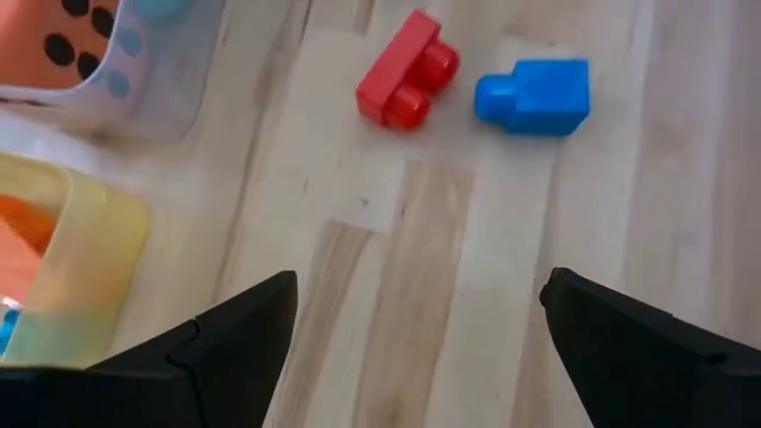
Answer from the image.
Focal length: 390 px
<question>The gripper is over the red block at (413, 70) and must go to the orange block at (19, 257). Which way across the image should it move, left or right?
a: left
b: right</question>
<answer>a</answer>
<question>When pixel columns are numbered from the right, which object has the smaller column index, the blue block at (532, 100) or the red block at (413, 70)?
a: the blue block
b: the red block</question>
<answer>a</answer>
<question>If this photo were flipped vertically, which side of the blue block at (532, 100) would the orange block at (19, 257) appear on, left or right?
a: right
b: left</question>
<answer>b</answer>
